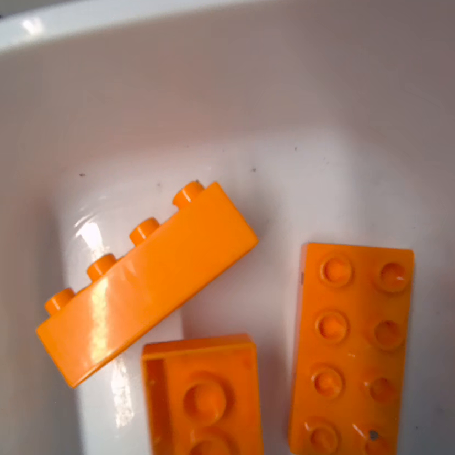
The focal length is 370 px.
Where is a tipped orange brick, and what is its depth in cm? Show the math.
Location: (144, 287)
Edges: (49, 354), (233, 205)
Apparent size = √((233 - 49)² + (354 - 205)²) = 237 px
Real size ≈ 6.3 cm
Distance = focal length · real size / apparent size = 370 · 6.3 / 237 = 9.8 cm
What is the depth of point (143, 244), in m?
0.10
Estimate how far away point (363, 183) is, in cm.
11.5
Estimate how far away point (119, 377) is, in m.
0.13
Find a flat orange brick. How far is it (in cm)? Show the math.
Location: (351, 356)
Edges: (295, 351), (405, 359)
Apparent size = √((405 - 295)² + (359 - 351)²) = 110 px
Real size ≈ 3.2 cm
Distance = focal length · real size / apparent size = 370 · 3.2 / 110 = 10.8 cm
